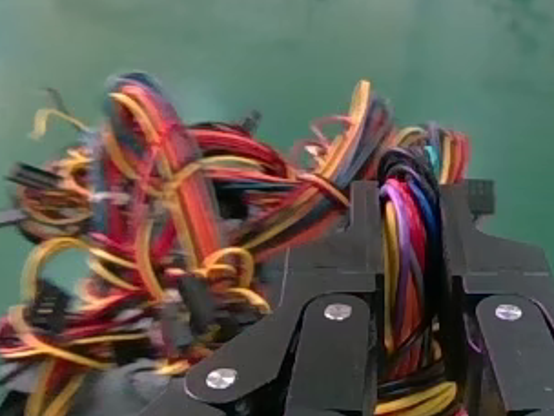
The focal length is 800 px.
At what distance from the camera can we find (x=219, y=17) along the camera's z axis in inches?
122.49

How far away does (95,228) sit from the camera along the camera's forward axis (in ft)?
1.170

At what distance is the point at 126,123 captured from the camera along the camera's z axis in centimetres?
34.5

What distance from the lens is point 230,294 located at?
0.305 metres

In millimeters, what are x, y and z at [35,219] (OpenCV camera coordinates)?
(-130, 6, 448)

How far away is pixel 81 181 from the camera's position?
1.393ft

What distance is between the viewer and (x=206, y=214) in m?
0.324

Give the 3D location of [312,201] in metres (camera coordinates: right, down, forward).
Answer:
(0.020, -0.003, 0.418)

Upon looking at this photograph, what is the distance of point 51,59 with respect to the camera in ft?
8.901

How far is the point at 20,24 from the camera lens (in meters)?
2.905

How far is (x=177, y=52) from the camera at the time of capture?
285.7 cm

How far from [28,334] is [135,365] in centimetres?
4.6

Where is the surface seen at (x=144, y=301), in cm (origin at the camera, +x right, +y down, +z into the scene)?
(-5.4, 3.9, 33.6)
